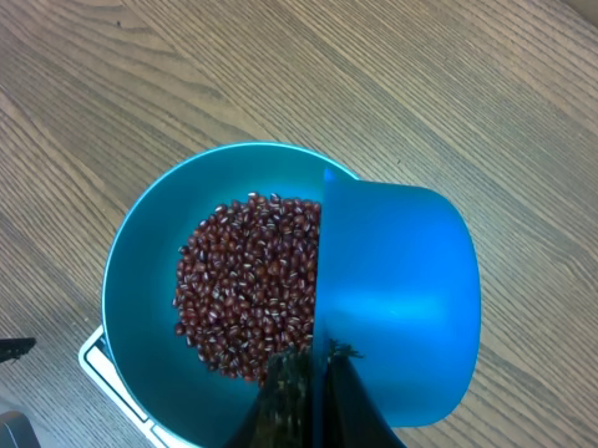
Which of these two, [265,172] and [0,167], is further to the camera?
[0,167]

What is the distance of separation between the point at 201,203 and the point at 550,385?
289mm

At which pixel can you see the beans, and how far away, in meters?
(247, 286), 0.265 meters

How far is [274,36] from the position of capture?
338 mm

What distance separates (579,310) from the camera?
29.7 centimetres

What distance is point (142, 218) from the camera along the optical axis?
9.19 inches

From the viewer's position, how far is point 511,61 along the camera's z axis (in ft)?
1.052

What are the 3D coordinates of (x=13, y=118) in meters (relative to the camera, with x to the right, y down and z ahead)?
(-0.236, -0.087, 0.347)

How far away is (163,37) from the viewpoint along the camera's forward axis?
1.133 ft

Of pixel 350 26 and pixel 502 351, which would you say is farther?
pixel 350 26

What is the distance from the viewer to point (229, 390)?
26.1 centimetres

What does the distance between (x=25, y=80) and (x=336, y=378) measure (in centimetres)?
39.1

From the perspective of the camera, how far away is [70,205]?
0.336 m

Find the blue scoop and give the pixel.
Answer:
(396, 299)

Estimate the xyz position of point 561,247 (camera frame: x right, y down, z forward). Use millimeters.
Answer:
(206, 18, 303)

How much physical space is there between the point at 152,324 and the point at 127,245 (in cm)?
5.5

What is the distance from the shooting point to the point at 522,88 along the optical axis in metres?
0.317

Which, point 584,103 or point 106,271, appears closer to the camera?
point 106,271
